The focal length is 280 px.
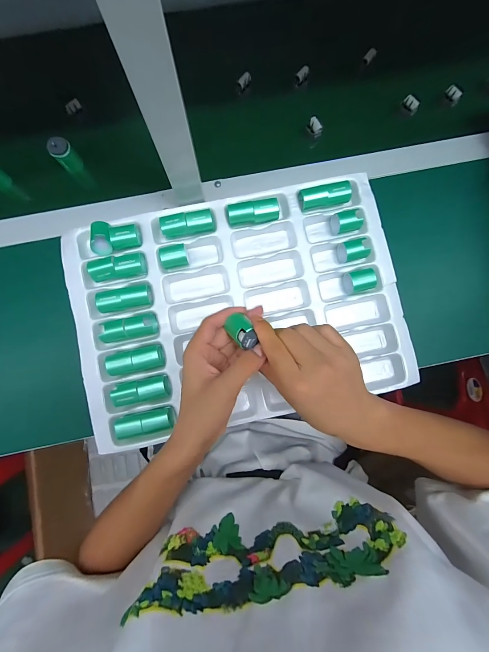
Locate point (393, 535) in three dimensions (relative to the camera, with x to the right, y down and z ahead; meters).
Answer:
(0.131, 0.185, 0.242)

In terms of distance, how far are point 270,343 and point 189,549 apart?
208 millimetres

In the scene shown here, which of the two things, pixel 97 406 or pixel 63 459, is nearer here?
pixel 97 406

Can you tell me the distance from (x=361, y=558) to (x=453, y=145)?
0.58 m

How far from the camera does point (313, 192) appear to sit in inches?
15.27

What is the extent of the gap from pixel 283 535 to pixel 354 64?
655 millimetres

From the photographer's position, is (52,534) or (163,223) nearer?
(163,223)

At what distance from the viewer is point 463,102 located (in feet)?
1.42

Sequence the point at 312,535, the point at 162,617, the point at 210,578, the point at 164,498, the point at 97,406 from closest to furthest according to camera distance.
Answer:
the point at 162,617 < the point at 210,578 < the point at 312,535 < the point at 164,498 < the point at 97,406

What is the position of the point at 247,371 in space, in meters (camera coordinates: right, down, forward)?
(0.003, 0.044, 0.267)

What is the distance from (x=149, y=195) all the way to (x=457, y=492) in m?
0.55

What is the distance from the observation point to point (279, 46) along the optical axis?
16.05 inches

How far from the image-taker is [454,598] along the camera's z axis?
0.652 ft

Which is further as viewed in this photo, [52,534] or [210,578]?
[52,534]

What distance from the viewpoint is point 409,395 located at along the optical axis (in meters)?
0.93

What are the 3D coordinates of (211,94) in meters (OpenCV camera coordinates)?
(-0.050, -0.355, 0.422)

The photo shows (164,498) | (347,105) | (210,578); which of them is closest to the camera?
(210,578)

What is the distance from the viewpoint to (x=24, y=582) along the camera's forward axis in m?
0.28

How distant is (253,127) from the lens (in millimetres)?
453

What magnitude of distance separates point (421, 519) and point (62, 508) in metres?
0.88

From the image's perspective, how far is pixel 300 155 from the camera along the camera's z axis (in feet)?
1.56

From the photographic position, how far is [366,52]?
429 millimetres

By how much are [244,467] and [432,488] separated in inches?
9.69
